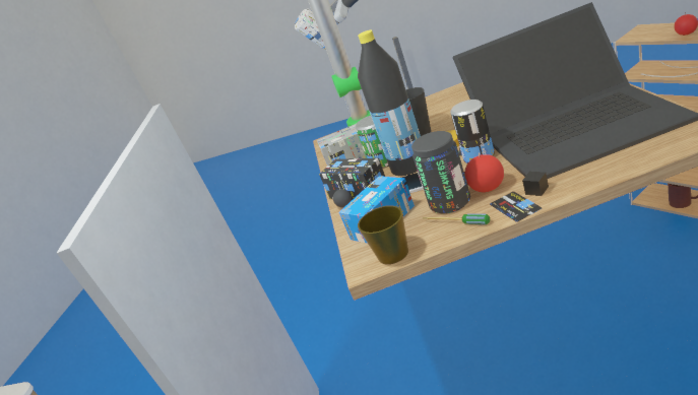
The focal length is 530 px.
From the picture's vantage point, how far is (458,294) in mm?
2169

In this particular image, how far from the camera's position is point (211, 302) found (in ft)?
4.162

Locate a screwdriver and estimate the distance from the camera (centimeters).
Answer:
[468, 218], 92.5 centimeters

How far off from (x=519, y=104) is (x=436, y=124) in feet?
0.813

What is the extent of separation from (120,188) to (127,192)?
25 millimetres

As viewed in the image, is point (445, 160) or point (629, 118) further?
point (629, 118)

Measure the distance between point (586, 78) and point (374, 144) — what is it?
48.9 cm

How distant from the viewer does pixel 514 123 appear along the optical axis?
45.75 inches

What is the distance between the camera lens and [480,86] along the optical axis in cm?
117.8

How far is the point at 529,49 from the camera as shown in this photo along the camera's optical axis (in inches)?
46.39

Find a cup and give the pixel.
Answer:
[388, 240]

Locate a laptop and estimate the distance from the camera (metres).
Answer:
[562,95], 1.161 metres

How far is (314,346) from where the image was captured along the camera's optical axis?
7.254 feet

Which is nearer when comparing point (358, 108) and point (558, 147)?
point (558, 147)

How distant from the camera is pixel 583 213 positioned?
2.329 meters

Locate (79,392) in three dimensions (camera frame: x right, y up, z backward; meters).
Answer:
(-1.250, -0.908, -2.515)

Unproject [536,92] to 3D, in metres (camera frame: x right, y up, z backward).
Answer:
(0.415, 0.230, -1.166)

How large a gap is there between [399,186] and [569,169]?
1.027ft

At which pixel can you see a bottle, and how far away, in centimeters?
[388, 105], 110.1 centimeters

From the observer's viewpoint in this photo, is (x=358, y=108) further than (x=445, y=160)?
Yes

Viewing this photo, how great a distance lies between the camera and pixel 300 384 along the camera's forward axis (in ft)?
5.798
